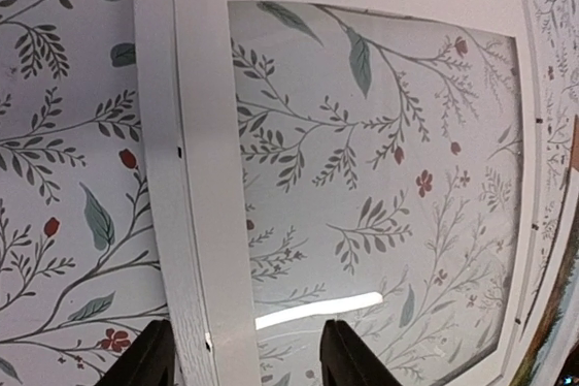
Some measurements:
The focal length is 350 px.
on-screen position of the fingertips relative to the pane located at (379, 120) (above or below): below
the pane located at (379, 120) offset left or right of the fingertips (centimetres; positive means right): 7.7
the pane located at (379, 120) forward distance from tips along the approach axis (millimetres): 125
